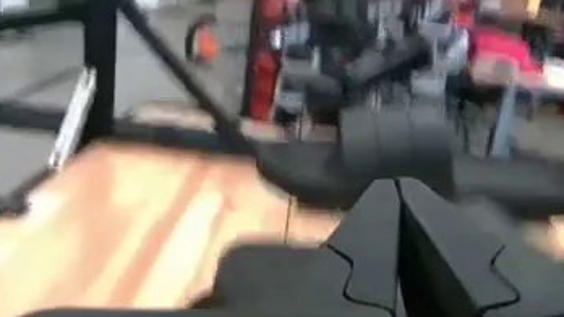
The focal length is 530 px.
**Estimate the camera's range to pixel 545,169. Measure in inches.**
15.4 in

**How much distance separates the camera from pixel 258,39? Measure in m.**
2.556 m

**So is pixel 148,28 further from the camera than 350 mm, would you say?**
Yes

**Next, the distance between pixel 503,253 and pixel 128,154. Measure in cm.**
76.6 cm

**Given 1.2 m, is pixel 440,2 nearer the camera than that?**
No

